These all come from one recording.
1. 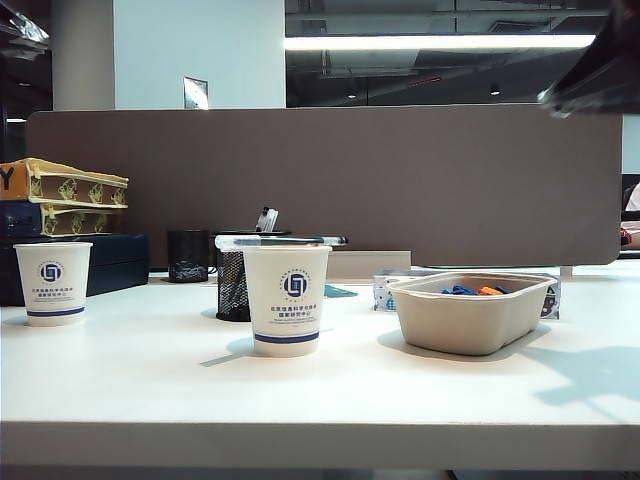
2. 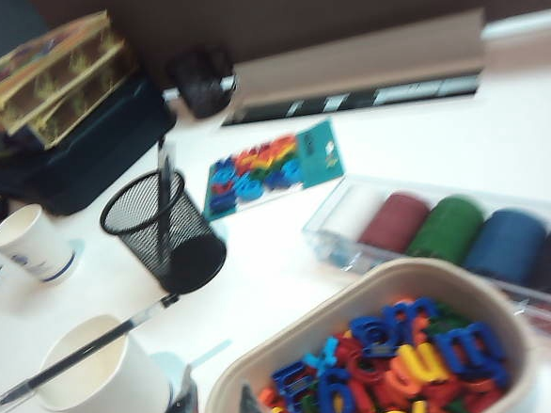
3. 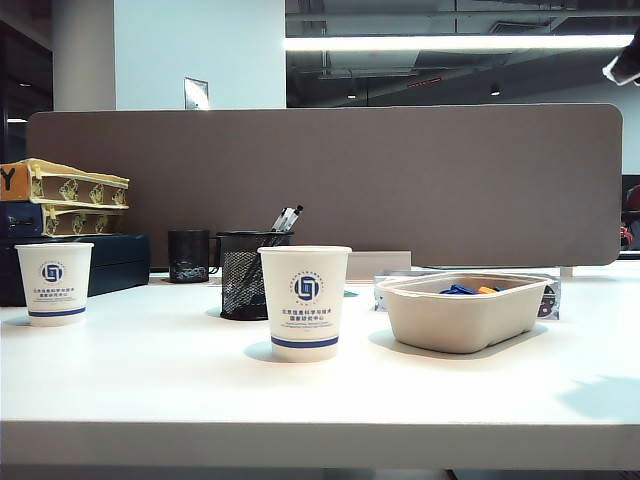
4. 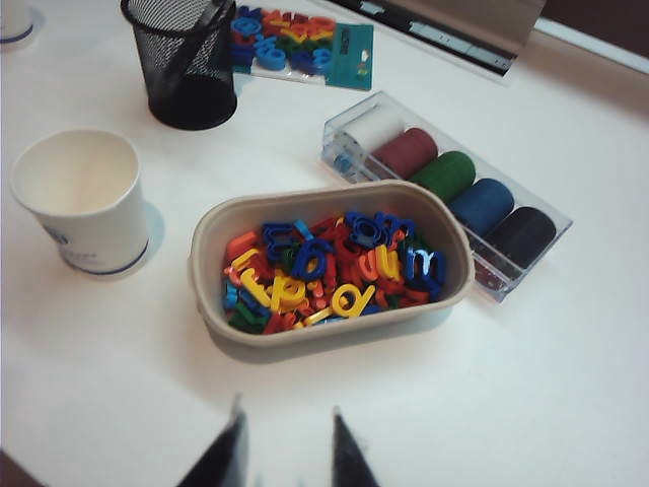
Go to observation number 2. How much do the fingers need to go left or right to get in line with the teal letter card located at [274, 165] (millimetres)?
To line the gripper up with the teal letter card located at [274, 165], it needs to move 23 mm to the right.
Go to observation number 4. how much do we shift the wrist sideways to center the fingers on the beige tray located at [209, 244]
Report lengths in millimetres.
The lateral shift required before the jaws line up with the beige tray located at [209, 244] is 79 mm to the left.
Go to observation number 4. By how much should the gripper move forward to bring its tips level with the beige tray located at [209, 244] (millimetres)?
The gripper's remaining advance to be level with the beige tray located at [209, 244] is 205 mm.
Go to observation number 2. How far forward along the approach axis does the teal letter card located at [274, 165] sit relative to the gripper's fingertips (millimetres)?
Measured along the approach axis, the fingertips are short of the teal letter card located at [274, 165] by 414 mm.
